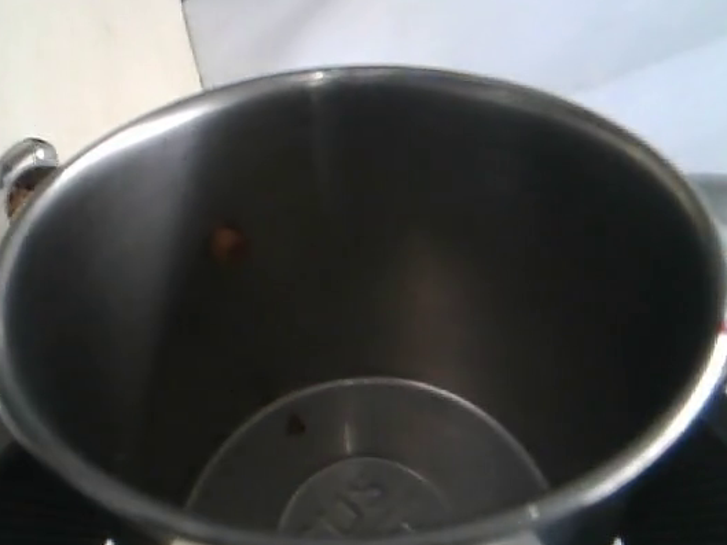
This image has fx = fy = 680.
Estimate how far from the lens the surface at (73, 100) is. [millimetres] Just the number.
578
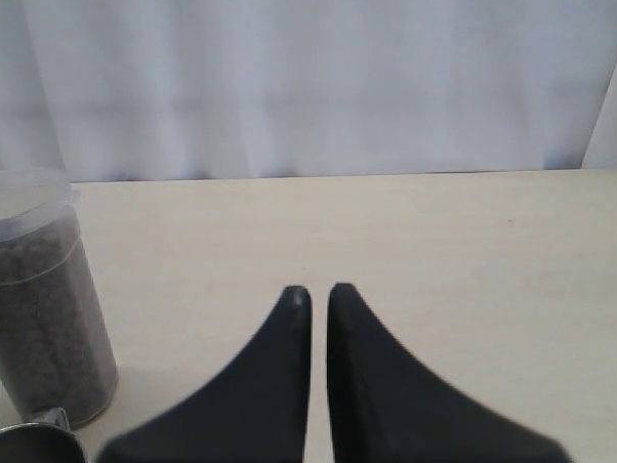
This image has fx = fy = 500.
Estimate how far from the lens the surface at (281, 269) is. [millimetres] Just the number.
542
